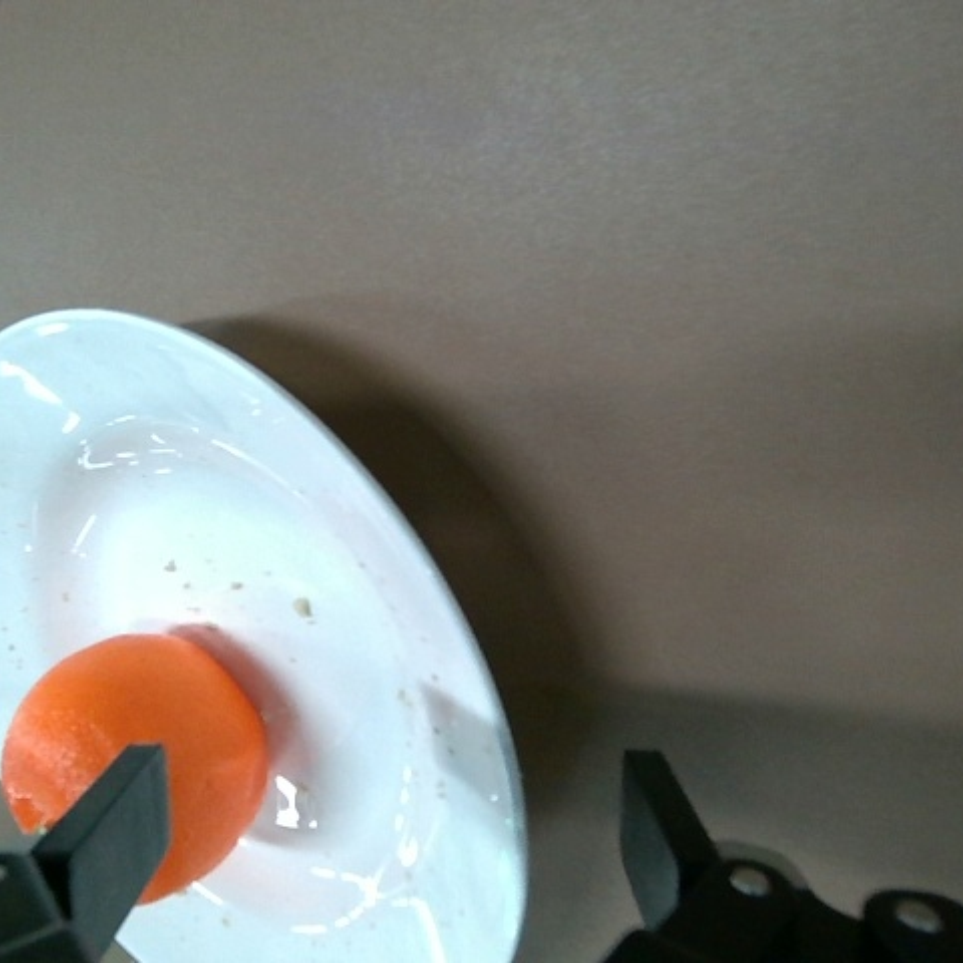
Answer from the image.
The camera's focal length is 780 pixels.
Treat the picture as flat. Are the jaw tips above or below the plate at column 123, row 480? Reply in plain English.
The jaw tips appear below the plate at column 123, row 480 in the picture.
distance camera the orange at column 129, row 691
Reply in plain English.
Roughly 21.4cm.
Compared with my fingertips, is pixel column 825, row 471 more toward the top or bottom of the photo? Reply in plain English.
Pixel column 825, row 471 is closer to the top edge than the fingertips.
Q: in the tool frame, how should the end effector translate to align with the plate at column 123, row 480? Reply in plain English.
Needs 9.0cm left and 5.2cm up to point at the plate at column 123, row 480.
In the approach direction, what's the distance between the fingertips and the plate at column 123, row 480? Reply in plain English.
Roughly 8.2cm ahead of the tips.
